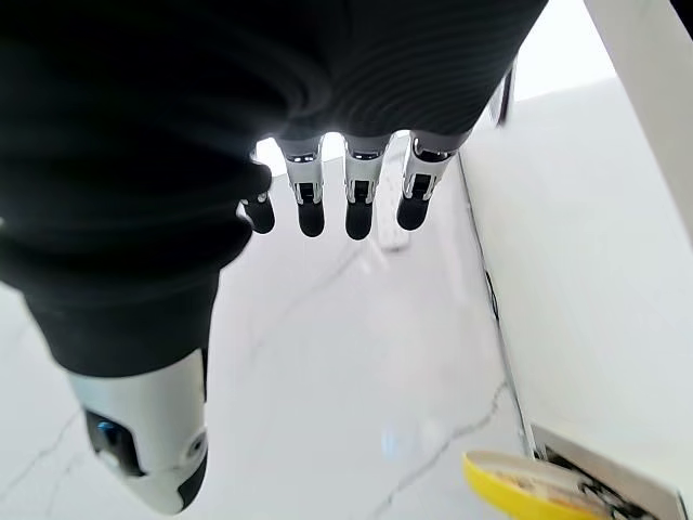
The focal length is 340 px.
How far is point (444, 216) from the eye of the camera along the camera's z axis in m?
0.810

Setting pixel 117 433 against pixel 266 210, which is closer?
pixel 117 433

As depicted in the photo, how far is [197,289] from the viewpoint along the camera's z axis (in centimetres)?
6.3

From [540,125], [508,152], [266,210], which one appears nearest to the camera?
[266,210]

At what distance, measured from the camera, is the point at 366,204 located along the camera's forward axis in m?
0.176

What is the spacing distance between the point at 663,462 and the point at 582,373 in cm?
11.7

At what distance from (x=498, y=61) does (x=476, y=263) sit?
746 millimetres

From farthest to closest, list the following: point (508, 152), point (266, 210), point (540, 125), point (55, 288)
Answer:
point (508, 152) → point (540, 125) → point (266, 210) → point (55, 288)

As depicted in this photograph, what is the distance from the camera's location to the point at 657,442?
20.0 cm

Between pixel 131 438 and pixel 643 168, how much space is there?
273 mm

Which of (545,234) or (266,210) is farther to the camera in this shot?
(545,234)

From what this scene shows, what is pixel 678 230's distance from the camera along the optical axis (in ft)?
0.602

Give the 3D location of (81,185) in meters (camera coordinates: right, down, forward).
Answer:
(-0.032, -0.012, 0.044)

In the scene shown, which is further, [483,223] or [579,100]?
[483,223]

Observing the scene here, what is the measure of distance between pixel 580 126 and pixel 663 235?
87mm

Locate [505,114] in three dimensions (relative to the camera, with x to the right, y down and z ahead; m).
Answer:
(0.199, -0.189, 0.395)

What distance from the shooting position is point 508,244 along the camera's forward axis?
0.482 meters

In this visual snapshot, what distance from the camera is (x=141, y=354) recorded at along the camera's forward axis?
61 mm

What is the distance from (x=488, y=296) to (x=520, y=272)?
296 millimetres

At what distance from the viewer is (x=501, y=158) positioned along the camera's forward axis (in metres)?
0.438

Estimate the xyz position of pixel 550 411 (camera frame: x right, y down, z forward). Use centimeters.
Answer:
(27.7, 16.8, 43.6)

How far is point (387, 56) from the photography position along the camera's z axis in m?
0.061

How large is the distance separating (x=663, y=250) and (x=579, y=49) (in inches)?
5.81
